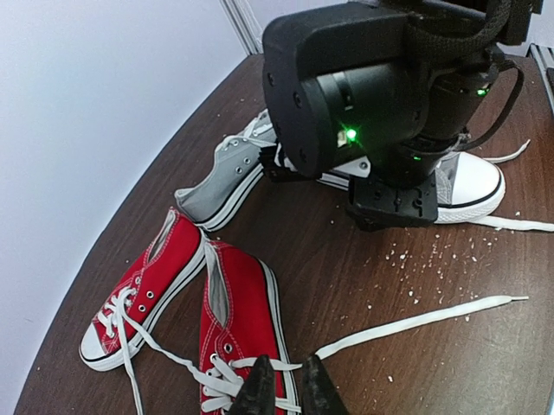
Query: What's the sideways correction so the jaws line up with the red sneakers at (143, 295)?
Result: Left 17.1 cm
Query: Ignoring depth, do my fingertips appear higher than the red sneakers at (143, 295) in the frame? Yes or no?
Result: No
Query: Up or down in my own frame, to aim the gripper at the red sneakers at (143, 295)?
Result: Down
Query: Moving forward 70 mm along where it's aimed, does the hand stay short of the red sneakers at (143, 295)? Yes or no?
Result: Yes
